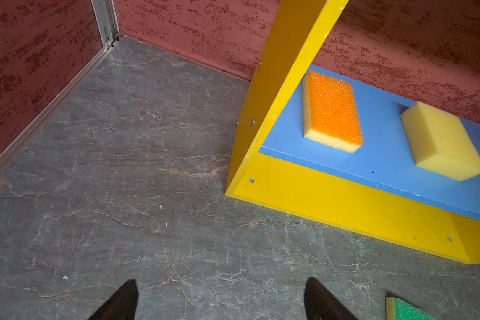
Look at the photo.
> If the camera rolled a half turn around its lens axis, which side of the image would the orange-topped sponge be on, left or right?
Left
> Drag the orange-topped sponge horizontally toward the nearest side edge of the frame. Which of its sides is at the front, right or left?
Right
